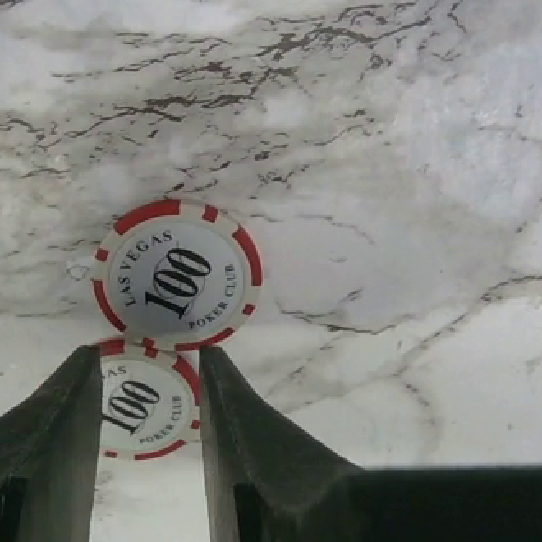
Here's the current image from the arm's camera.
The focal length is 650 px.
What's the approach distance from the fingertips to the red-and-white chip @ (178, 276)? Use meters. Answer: 0.02
